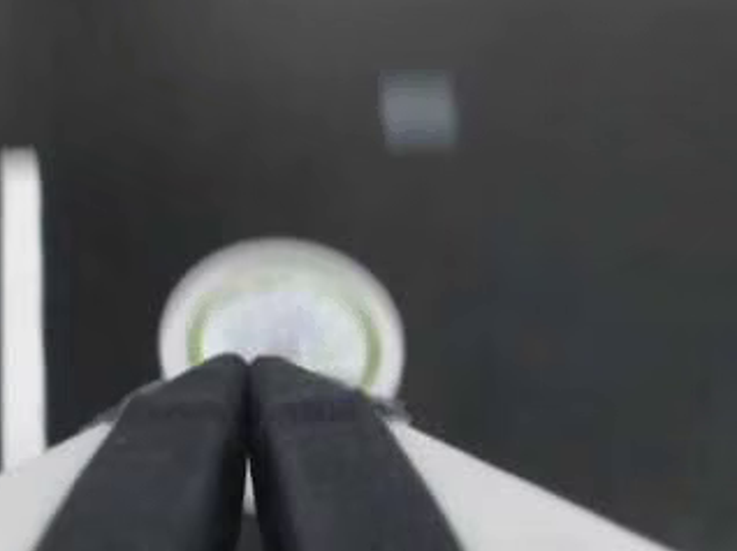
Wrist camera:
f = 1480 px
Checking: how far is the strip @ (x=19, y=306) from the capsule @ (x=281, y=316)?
6.2 centimetres

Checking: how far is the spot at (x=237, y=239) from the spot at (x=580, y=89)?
10.5 centimetres

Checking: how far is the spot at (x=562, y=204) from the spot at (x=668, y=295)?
3.6 centimetres

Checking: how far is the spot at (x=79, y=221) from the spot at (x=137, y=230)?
1.5 centimetres

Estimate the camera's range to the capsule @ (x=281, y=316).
34.9 centimetres

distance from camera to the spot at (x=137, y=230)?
36.3 centimetres

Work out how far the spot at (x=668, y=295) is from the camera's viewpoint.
36.5 centimetres

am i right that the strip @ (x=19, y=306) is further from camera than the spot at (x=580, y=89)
No

